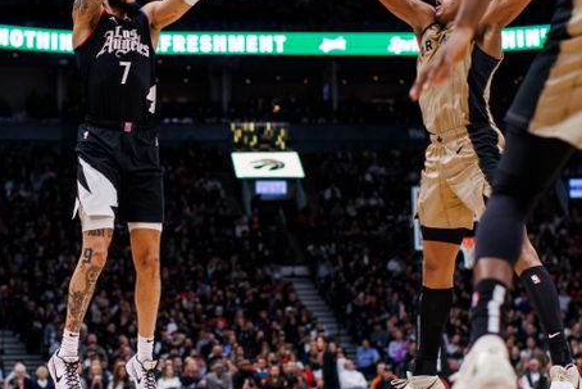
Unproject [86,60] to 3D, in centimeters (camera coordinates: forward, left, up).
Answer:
(679, 122, 80)

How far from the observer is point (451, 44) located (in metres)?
3.48

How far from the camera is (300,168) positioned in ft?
109

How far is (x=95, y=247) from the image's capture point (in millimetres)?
6681

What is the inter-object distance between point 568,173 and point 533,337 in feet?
40.5

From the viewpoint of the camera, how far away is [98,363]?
16877 millimetres

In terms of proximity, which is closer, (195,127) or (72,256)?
(72,256)

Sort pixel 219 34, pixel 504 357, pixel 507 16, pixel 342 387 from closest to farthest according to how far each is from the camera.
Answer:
1. pixel 504 357
2. pixel 507 16
3. pixel 342 387
4. pixel 219 34

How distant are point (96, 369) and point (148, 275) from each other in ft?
33.8

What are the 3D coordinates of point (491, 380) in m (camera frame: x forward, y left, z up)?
(3.32, -0.58, -0.54)

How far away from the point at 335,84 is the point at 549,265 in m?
12.0

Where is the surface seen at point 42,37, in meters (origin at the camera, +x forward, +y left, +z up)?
(32.65, 7.12, 4.49)

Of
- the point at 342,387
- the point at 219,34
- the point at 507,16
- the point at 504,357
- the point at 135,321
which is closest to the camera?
the point at 504,357

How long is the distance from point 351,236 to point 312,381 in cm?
1139

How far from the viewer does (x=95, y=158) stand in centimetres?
668

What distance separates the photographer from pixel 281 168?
33091mm

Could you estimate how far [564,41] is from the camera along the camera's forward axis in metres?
3.60

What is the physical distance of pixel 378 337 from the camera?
2234 cm

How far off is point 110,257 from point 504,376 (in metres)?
23.5

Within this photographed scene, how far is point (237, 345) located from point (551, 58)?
17893 mm

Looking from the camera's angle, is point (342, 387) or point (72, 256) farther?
point (72, 256)

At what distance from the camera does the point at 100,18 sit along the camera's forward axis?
6853 mm

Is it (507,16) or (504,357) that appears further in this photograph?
(507,16)
